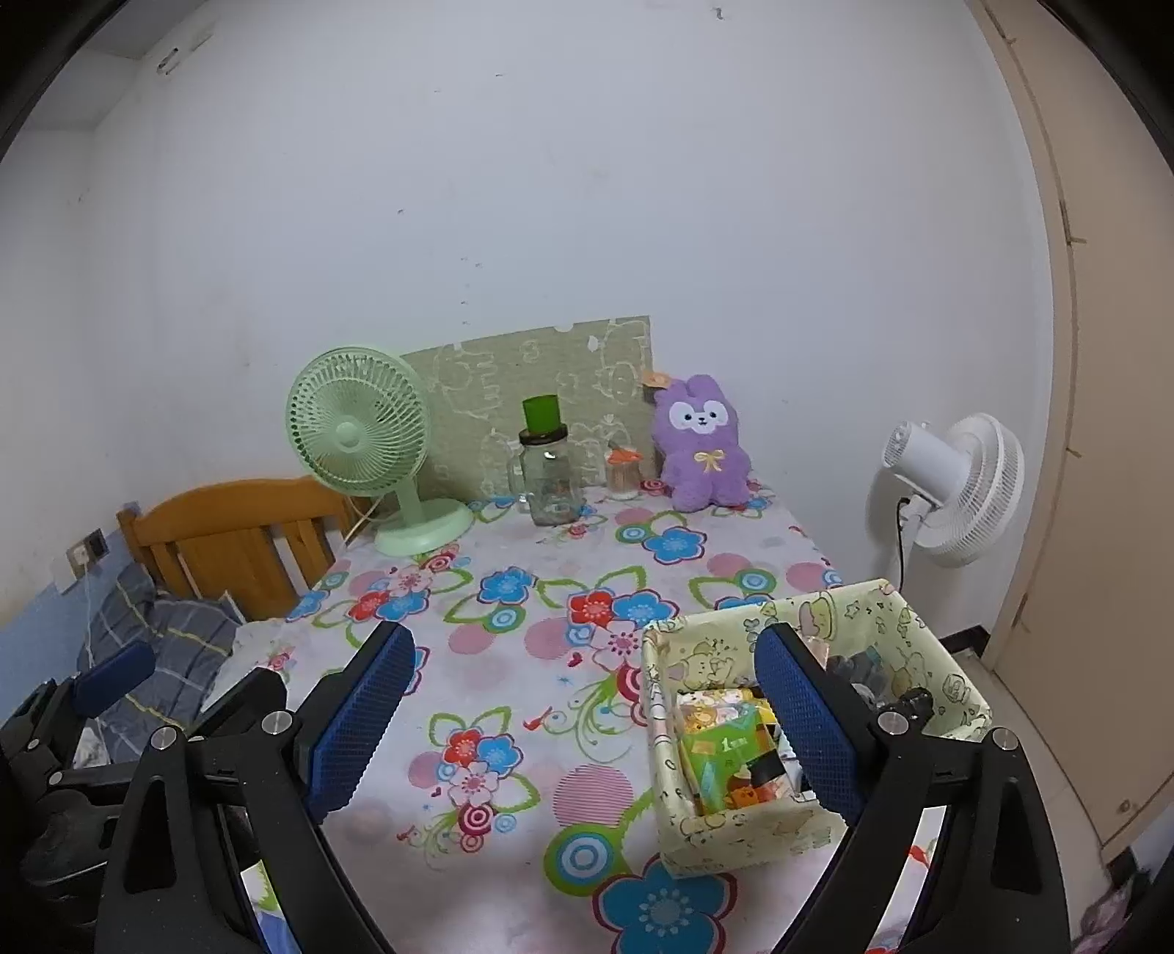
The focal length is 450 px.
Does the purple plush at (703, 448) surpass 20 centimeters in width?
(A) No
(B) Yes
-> (A) No
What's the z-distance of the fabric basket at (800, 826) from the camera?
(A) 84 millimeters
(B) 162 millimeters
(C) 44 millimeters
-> (B) 162 millimeters
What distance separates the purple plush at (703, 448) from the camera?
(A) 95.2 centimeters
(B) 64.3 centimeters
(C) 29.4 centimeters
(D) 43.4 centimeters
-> (B) 64.3 centimeters
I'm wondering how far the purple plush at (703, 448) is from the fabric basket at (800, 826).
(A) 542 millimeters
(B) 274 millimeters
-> (A) 542 millimeters
